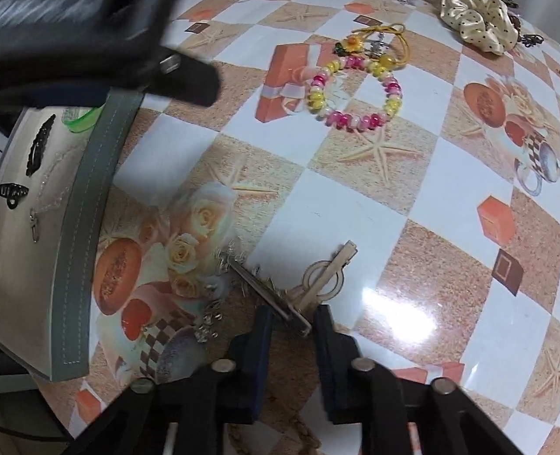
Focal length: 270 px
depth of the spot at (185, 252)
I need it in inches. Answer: 5.8 inches
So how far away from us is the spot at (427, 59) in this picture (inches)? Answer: 6.8 inches
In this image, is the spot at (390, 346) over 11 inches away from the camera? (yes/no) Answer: no
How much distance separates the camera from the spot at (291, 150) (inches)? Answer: 6.2 inches
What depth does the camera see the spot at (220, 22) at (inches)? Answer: 8.8 inches
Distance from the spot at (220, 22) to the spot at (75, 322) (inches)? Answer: 12.0 inches
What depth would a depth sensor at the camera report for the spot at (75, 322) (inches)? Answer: 5.1 inches
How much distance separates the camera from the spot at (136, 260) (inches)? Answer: 5.9 inches
